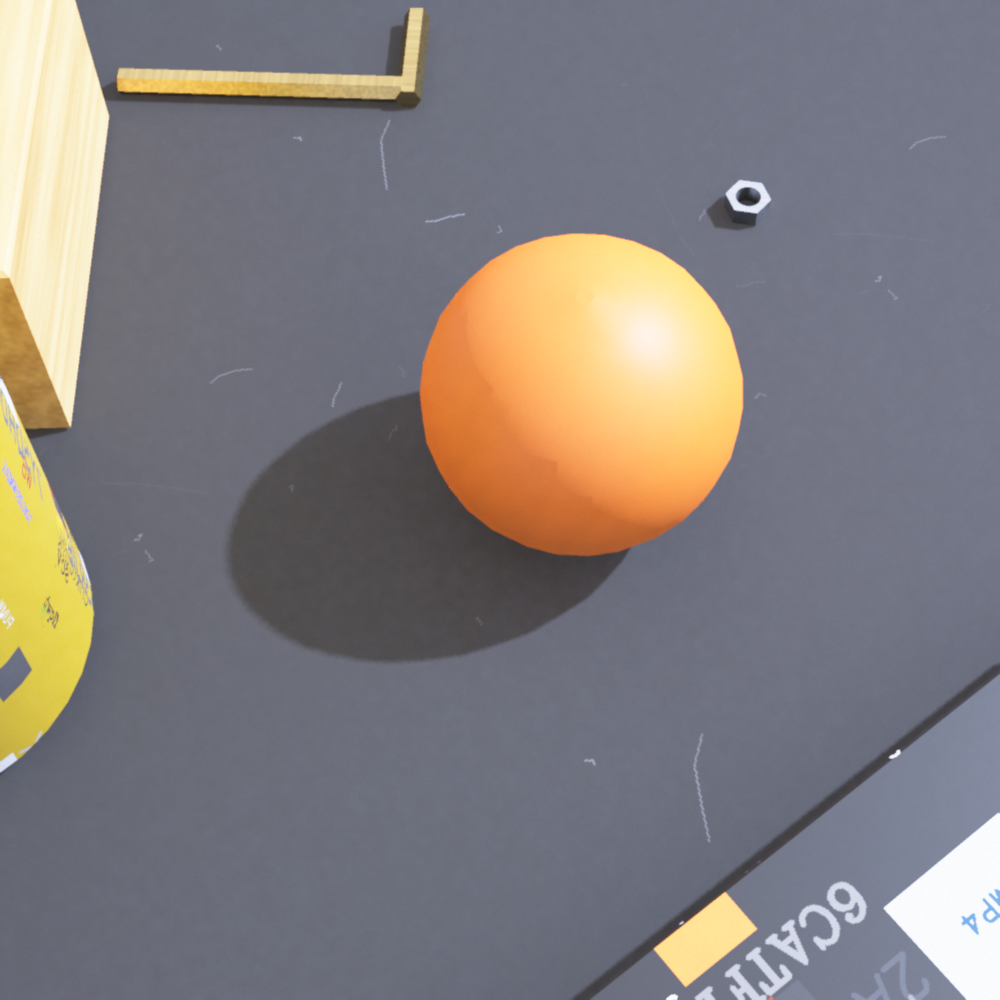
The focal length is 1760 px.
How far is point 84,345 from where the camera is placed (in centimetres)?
41.7

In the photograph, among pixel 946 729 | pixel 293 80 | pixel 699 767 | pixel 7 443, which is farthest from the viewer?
pixel 293 80

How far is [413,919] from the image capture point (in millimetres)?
344

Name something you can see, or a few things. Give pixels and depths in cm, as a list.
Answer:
- ball [581, 394]: 33.4 cm
- nut [747, 194]: 43.5 cm

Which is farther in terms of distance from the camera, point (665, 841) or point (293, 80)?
point (293, 80)

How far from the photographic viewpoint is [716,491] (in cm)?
39.3

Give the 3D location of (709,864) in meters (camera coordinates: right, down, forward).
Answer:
(0.041, 0.072, 0.349)

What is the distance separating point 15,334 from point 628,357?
5.23 inches

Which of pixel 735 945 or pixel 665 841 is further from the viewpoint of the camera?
pixel 665 841

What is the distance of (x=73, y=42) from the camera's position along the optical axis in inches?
16.42

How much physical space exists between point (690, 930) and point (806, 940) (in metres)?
0.021

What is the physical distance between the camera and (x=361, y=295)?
0.423m

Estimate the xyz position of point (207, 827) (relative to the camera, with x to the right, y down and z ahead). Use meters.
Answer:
(-0.059, 0.066, 0.354)

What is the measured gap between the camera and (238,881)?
0.349 meters

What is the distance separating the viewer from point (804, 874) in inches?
12.65

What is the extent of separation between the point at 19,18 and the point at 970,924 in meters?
0.276

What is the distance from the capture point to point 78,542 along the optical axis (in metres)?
0.389

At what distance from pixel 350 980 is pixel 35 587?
0.315 feet
